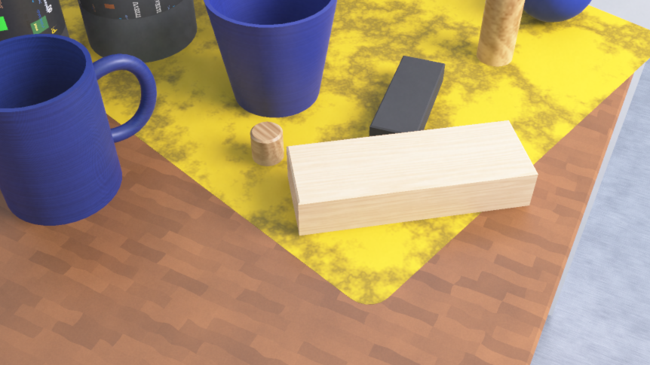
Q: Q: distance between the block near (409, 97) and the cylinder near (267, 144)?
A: 110 mm
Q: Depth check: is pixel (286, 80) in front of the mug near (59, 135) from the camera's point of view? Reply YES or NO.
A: NO
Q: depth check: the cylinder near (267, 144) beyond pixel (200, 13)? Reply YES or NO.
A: NO
